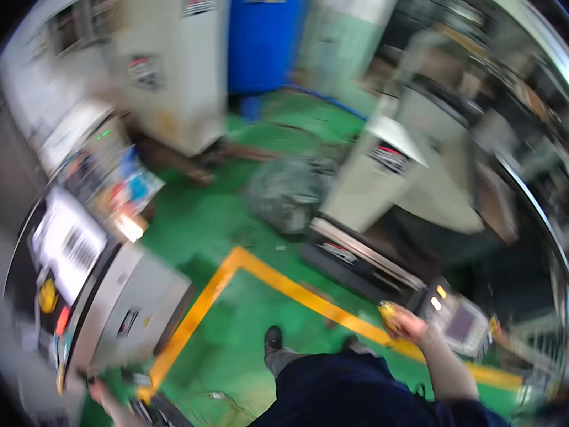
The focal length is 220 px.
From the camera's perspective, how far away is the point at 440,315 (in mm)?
578

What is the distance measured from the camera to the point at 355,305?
1.432 m

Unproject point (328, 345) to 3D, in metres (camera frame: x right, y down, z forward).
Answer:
(0.301, 0.938, 1.325)

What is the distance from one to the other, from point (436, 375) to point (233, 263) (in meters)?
1.412

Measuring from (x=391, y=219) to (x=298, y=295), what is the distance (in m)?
0.878

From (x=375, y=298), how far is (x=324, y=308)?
0.364 metres

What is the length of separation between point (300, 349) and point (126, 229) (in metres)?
1.298

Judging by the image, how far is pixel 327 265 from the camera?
144.6 centimetres

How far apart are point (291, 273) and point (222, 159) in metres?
1.082

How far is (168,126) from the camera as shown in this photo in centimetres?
123.5

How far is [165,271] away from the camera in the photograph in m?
0.933

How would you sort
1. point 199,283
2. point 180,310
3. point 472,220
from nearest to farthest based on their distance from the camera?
point 472,220 < point 180,310 < point 199,283

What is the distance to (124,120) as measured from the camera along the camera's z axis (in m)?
1.225

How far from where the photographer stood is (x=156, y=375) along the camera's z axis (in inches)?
42.25

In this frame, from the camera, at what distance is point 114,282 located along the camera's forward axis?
0.437m

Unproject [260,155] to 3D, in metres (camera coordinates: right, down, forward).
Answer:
(-0.182, -0.439, 1.624)

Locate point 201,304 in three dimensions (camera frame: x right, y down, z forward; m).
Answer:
(-0.585, 0.626, 1.360)

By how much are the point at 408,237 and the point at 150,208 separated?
5.498 feet

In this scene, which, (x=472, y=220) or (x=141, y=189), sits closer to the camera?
(x=472, y=220)

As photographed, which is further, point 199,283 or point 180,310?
point 199,283

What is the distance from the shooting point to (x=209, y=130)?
51.81 inches

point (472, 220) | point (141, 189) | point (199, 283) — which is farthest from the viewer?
point (199, 283)

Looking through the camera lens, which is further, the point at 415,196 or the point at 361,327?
the point at 361,327
